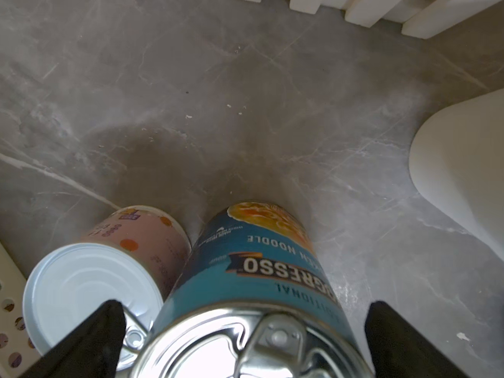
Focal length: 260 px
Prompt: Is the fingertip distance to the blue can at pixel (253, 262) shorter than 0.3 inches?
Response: No

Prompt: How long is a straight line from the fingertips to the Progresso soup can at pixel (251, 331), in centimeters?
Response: 1.5 centimeters away.

